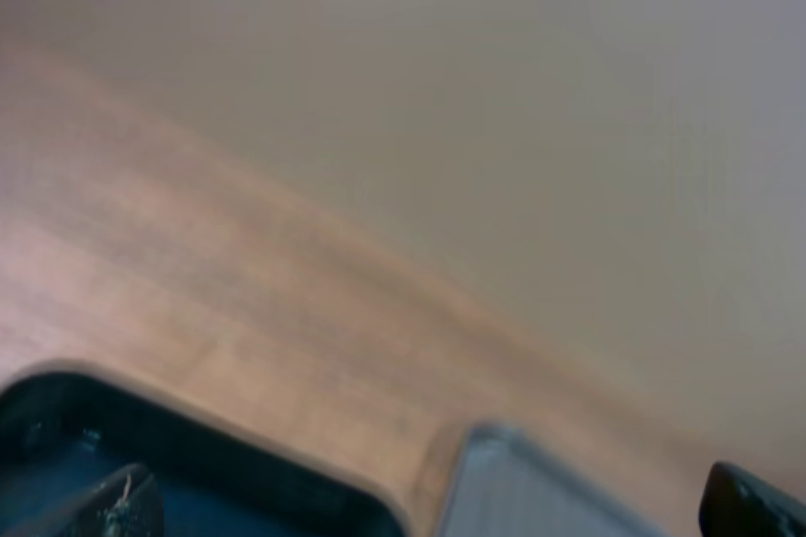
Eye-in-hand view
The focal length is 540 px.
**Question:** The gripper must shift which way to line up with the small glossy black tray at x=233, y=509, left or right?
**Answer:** left

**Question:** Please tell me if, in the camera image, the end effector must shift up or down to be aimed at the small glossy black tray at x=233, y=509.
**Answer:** down

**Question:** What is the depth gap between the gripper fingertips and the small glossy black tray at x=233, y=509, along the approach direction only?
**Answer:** approximately 124 millimetres

